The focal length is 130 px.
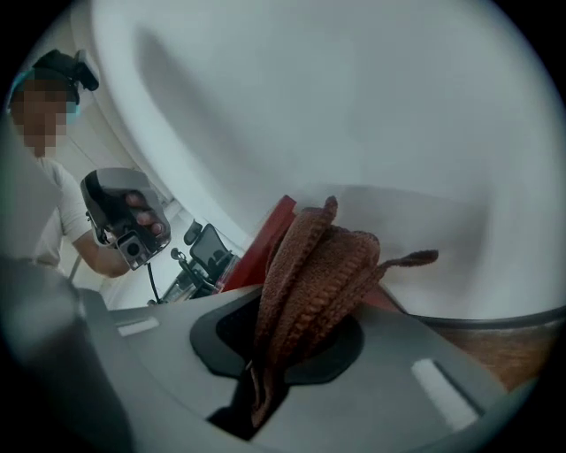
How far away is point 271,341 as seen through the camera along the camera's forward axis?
7.0 centimetres

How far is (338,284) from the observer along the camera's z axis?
65 millimetres

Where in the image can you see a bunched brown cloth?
[311,266]

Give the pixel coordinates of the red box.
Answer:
(267, 231)

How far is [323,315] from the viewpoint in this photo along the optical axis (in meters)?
0.063

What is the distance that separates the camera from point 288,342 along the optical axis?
0.204 ft

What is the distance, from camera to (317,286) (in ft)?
0.221
